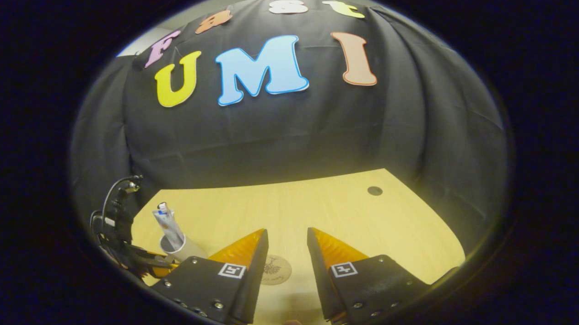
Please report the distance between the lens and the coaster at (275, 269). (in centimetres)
Approximately 22.2cm.
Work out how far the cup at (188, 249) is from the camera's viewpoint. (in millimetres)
Approximately 188mm.
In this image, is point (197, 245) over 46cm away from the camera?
No.
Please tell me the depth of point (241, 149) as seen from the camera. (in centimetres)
Approximately 57.2cm.
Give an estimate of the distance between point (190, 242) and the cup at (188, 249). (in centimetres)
Approximately 3.2cm.
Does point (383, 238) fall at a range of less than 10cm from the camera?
No.
